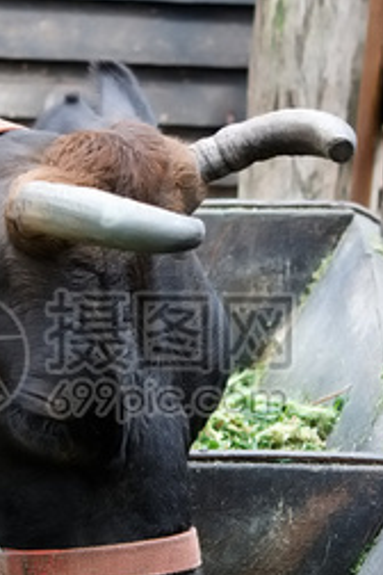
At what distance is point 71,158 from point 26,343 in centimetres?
34

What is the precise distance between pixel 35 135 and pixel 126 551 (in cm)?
81

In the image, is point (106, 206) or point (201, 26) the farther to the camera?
point (201, 26)

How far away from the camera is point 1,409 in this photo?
110 inches

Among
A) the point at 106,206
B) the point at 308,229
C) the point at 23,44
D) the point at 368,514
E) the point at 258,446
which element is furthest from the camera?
the point at 23,44

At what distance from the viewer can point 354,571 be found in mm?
3232

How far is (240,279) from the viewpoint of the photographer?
4692 millimetres

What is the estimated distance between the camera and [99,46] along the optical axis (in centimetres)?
767

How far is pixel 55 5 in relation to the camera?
7.68 m

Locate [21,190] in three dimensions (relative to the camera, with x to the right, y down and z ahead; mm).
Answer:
(-274, -156, 2705)

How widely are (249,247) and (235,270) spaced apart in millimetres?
73

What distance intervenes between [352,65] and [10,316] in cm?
296

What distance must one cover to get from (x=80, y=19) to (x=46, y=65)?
27cm

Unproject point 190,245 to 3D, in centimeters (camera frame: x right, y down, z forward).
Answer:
(0, -7, 261)

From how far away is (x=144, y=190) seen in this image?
2884 millimetres

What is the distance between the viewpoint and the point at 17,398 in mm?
2760

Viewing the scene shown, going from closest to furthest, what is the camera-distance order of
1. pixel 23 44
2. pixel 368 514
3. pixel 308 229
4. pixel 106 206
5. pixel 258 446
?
pixel 106 206, pixel 368 514, pixel 258 446, pixel 308 229, pixel 23 44

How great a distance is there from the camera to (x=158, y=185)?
9.59ft

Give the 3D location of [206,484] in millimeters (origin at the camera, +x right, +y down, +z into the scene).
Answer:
(29, 388, 3293)

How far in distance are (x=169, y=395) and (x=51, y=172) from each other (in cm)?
43

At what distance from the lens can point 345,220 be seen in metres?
4.71

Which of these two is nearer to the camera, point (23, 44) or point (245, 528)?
point (245, 528)

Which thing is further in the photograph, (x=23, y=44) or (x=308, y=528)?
(x=23, y=44)
